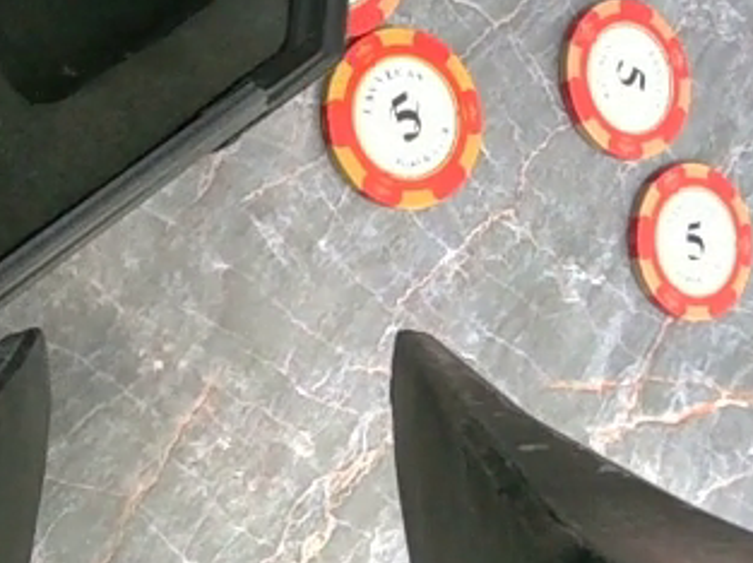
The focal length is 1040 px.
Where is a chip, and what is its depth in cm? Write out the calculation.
Pixel: (405, 123)
Edges: (404, 27), (404, 208)
Size in pixels = 208 - 27 = 181 px
True size ≈ 4.0 cm
Depth = focal length * true size / size in pixels = 1040 * 4.0 / 181 = 23.0 cm
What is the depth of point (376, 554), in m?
0.222
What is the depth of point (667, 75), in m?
0.260
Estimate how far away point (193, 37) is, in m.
0.151
